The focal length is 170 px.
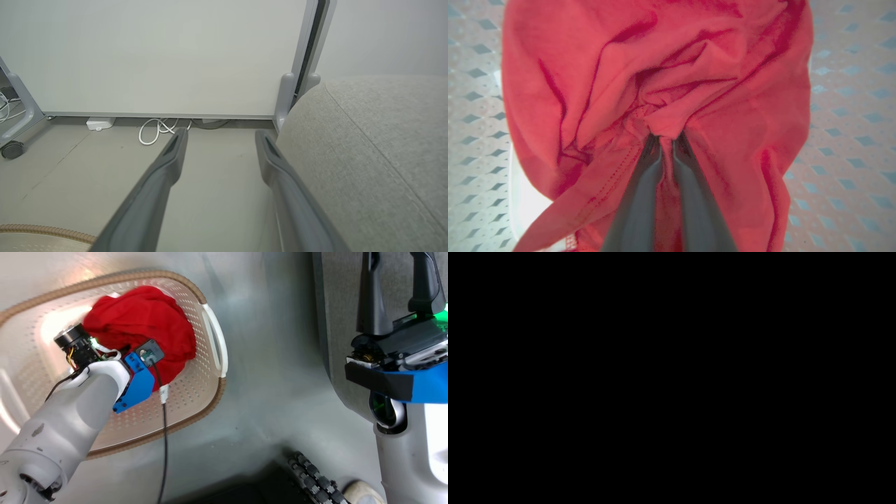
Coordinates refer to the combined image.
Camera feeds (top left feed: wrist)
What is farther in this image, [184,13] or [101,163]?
[101,163]

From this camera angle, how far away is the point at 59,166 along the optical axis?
1.783ft

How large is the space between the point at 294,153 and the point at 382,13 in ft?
1.59

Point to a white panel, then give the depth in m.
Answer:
(157, 56), 0.517 m

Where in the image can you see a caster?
(12,150)

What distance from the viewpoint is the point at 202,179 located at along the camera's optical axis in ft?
1.68

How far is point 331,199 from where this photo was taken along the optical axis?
0.16m

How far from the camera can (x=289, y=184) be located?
2.66 inches

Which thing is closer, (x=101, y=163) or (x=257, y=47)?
(x=257, y=47)

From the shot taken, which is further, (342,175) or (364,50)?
(364,50)

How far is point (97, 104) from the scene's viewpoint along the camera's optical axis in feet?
2.07

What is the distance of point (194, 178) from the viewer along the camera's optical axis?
20.34 inches

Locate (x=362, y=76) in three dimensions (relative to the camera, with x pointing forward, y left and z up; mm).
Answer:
(255, -216, 75)

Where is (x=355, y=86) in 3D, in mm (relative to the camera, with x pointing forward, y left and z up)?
(221, -177, 51)

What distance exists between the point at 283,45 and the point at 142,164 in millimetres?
566

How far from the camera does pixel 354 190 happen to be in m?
0.14

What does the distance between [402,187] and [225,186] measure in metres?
0.42

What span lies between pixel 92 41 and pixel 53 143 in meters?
0.43

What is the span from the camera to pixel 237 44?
48.8cm

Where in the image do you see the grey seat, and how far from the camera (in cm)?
(378,147), 14.4 cm
